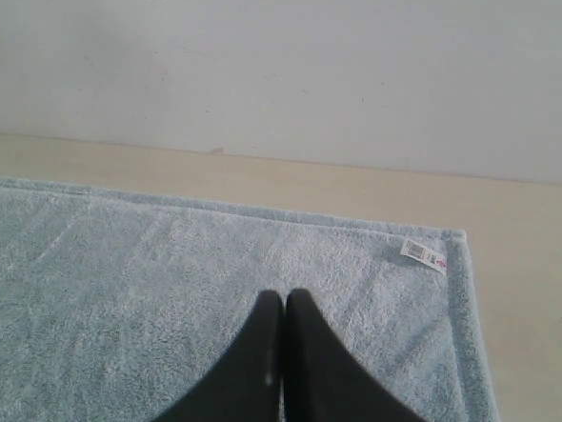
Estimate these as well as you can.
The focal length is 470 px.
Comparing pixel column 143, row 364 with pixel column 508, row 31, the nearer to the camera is pixel column 143, row 364.
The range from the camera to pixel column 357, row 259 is 472 millimetres.
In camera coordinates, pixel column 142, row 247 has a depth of 493 millimetres.
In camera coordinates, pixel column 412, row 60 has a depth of 599 millimetres.
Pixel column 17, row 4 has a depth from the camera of 683 millimetres.
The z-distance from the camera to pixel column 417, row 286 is 438 millimetres.
